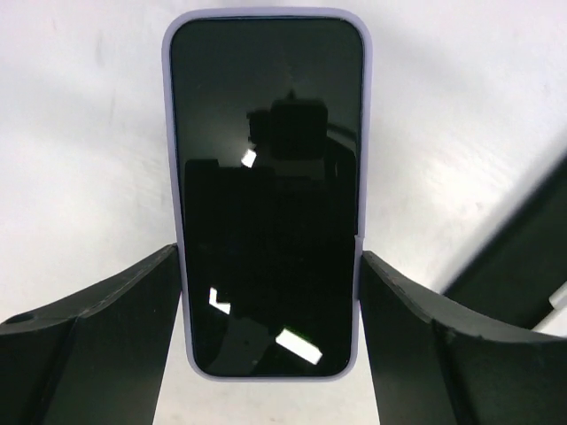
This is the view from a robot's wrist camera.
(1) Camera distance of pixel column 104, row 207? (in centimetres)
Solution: about 18.5 cm
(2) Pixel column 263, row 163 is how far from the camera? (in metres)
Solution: about 0.134 m
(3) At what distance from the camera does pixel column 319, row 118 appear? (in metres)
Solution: about 0.130 m
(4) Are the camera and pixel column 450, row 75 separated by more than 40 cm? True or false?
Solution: false
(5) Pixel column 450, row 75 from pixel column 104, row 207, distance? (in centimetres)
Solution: about 19.1 cm
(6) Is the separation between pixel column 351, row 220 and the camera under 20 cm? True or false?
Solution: true
